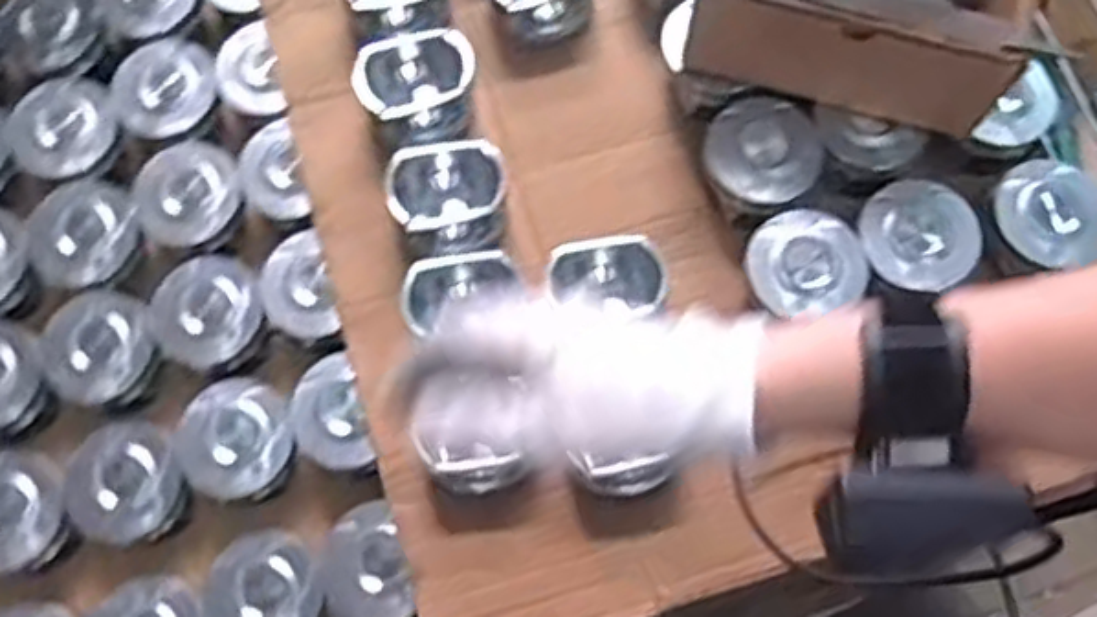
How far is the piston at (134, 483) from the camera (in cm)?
72.3
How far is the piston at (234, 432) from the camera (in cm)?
73.8
